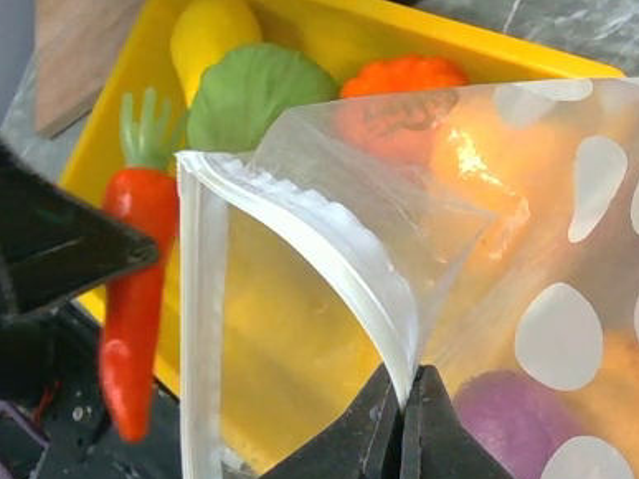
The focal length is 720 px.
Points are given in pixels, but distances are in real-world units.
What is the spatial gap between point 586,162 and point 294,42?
13.78 inches

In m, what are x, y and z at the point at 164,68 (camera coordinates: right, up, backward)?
(-0.109, 0.122, -0.548)

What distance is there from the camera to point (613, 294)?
0.602ft

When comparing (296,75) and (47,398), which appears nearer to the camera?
(296,75)

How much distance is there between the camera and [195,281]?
0.195m

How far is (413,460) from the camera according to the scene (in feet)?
0.292

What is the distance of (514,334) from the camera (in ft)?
0.550

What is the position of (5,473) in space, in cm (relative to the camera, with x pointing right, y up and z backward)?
(-24.2, -18.4, -59.2)

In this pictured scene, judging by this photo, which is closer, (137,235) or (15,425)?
(137,235)

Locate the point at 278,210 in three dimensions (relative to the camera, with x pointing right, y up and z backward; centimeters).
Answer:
(-0.7, 0.5, -14.2)

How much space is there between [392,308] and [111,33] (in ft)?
1.940

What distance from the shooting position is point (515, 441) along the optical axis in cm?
15.8

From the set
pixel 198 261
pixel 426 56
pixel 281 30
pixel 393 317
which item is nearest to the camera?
pixel 393 317

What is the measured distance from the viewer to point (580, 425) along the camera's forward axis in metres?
0.165

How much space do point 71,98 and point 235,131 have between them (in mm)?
318

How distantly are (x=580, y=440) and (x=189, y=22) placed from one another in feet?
1.427

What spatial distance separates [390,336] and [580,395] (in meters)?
0.072

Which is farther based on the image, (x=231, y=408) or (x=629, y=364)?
(x=231, y=408)

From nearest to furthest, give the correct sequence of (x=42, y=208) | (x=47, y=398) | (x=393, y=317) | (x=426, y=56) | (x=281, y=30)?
(x=393, y=317), (x=42, y=208), (x=426, y=56), (x=281, y=30), (x=47, y=398)

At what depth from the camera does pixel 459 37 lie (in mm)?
363

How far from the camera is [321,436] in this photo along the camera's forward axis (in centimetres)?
10.0

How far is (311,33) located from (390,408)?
1.374 ft

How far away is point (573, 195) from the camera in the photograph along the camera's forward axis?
0.189 m
